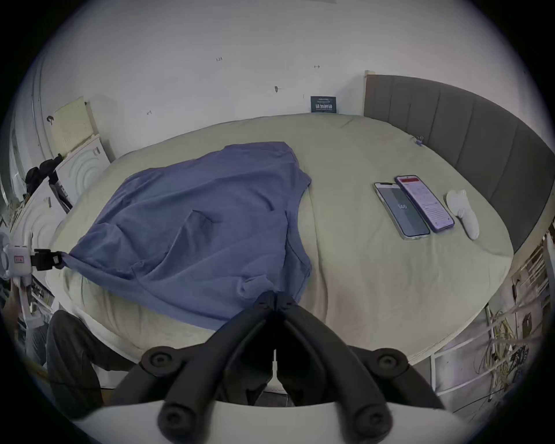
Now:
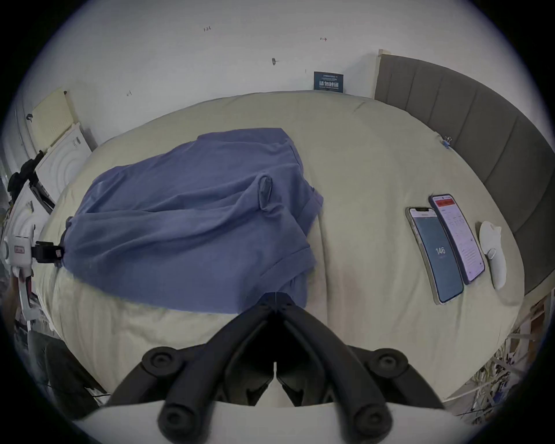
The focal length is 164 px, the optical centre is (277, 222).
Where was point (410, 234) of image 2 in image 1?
[375, 197]
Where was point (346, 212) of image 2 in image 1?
[328, 185]
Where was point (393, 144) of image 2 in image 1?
[369, 147]
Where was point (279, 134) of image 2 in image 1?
[283, 145]
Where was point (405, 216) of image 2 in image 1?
[373, 191]
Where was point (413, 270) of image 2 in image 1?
[378, 215]
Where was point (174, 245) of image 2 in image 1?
[216, 204]
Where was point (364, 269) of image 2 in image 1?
[340, 212]
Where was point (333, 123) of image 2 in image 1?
[323, 137]
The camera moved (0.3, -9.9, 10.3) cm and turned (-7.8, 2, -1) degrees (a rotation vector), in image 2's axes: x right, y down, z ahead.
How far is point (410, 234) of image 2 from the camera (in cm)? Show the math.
Match in image 1: (375, 197)
Lens distortion: too large to triangulate
Depth: about 17.2 cm
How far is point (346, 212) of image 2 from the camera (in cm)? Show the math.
Match in image 1: (328, 185)
Lens distortion: small
With the camera's turn undone = (328, 185) rotated by (7.8, -2, 1) degrees = (325, 162)
Shift in y = 162 - 212 = -50 px
Pixels from centre = 162 - 222 = -60 px
Depth = (focal length * move down - pixels from centre * move ahead) / shift = (164 * (-9.9) - (-60) * 10.3) / (-50) = (-1623.6 - (-618)) / (-50) = -1005.6 / (-50) = 20.1 cm
